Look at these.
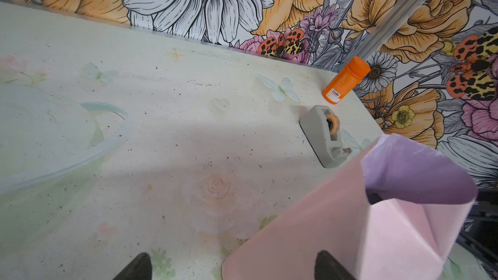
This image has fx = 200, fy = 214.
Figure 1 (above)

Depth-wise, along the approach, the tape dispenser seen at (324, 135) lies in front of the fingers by 29.9 centimetres.
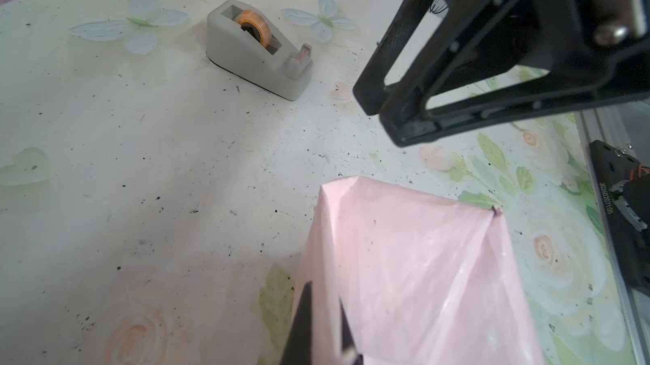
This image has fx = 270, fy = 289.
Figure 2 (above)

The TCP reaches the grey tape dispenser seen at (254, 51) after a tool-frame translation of 6.5 centimetres left, 3.9 centimetres up and 23.7 centimetres forward.
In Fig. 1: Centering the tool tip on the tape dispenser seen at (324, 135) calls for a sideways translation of 18.1 centimetres right.
